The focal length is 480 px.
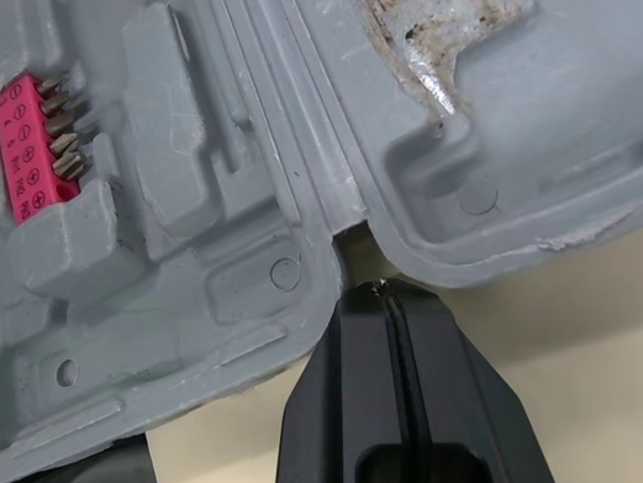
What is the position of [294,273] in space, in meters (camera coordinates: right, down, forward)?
(-0.006, 0.007, 0.109)

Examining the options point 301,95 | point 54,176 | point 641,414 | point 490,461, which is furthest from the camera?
point 54,176

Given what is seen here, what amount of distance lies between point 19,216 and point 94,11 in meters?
0.070

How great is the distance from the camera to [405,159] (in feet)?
0.328

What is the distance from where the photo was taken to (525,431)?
62 millimetres

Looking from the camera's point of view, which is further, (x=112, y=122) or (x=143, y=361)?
(x=112, y=122)

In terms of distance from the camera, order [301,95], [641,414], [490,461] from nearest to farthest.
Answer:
[490,461] → [641,414] → [301,95]

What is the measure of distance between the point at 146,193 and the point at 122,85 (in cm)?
4.3

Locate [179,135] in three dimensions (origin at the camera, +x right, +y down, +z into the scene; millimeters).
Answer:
(-35, -27, 122)

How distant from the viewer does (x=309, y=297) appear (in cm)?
9.2

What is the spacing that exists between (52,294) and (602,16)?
143 millimetres

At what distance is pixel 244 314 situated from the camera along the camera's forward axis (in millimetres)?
111

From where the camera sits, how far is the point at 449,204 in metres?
0.100

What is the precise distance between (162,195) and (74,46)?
72mm

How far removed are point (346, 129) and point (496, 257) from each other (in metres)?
0.040

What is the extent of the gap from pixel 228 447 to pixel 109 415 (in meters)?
0.028

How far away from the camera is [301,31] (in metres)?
0.109

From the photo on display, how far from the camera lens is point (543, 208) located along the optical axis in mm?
83

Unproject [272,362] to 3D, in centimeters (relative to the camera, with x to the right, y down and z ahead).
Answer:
(-0.9, 2.3, 9.3)

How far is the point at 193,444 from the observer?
116mm

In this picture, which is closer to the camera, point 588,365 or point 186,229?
point 588,365

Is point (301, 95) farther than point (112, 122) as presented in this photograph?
No

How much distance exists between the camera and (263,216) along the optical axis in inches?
4.50
